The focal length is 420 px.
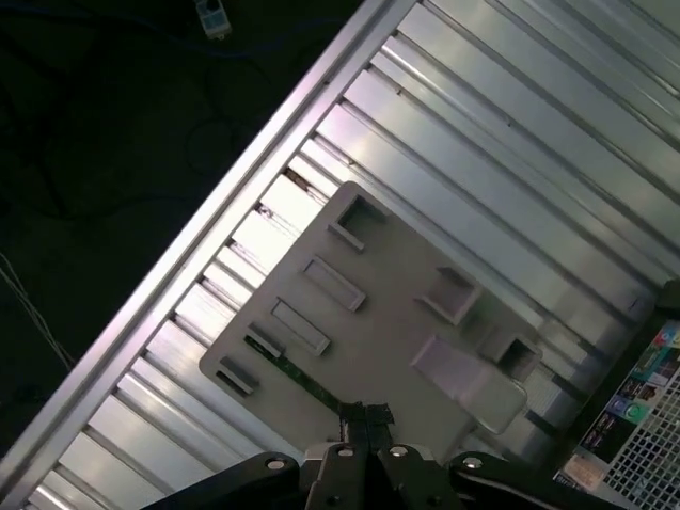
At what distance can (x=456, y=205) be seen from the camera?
0.37 m

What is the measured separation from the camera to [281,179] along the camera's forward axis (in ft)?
1.21

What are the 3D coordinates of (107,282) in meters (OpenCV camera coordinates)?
(-0.649, 0.076, 1.166)

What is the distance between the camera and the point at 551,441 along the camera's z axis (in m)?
0.36

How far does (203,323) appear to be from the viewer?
1.191 feet

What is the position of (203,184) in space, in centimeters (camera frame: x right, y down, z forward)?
(-38.3, -19.9, 118.3)

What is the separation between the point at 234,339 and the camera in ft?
1.16

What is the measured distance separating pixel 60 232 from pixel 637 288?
132.0 cm

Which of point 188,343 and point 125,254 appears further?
point 125,254

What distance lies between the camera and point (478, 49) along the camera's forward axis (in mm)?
383

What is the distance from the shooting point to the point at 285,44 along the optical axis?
47.75 inches

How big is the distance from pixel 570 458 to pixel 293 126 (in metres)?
0.37

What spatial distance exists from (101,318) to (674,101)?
1281 mm

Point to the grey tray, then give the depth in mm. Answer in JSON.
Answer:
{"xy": [393, 320], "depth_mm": 359}

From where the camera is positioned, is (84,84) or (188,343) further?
(84,84)

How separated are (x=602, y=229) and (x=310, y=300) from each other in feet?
0.88

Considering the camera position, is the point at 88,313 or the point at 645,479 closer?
the point at 645,479

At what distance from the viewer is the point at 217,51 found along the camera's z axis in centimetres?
120.2
